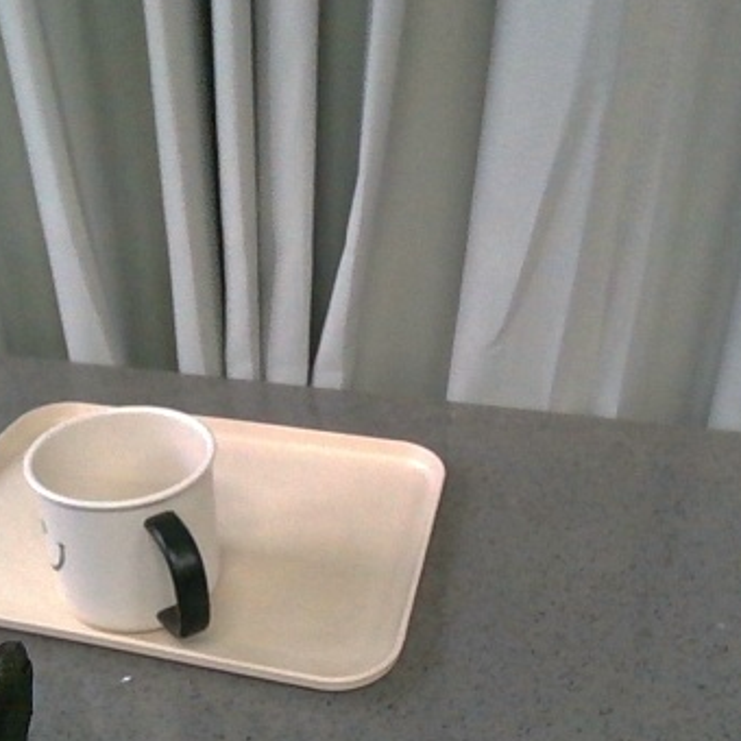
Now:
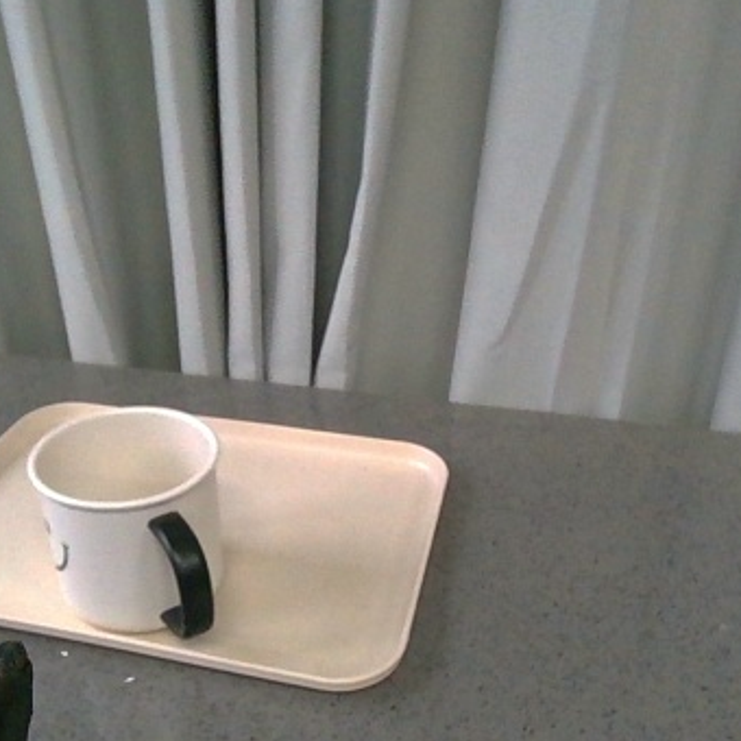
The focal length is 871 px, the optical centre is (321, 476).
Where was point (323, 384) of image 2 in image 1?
[320, 383]
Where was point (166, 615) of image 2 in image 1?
[163, 615]
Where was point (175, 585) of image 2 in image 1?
[171, 584]
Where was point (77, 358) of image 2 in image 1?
[74, 358]
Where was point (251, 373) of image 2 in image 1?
[249, 373]
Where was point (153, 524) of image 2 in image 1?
[149, 523]
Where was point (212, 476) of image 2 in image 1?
[208, 475]
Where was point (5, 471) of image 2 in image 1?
[2, 471]
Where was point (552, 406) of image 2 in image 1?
[549, 405]
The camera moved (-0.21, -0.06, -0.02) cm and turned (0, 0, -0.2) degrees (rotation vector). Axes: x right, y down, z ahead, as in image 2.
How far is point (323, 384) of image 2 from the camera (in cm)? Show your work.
In image 1: (320, 383)
Lens distortion: small
Without the rotation = (320, 383) rotated by (0, 0, 0.2) degrees = (320, 383)
Disparity in x = 320 − 323 = -3 px, too small to triangulate
Depth by eye ≈ 69.6 cm
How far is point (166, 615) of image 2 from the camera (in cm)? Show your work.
In image 1: (163, 615)
Lens distortion: small
Without the rotation = (163, 615) rotated by (0, 0, 0.2) degrees = (163, 614)
Disparity in x = 163 − 166 = -3 px, too small to triangulate
Depth by eye ≈ 43.1 cm
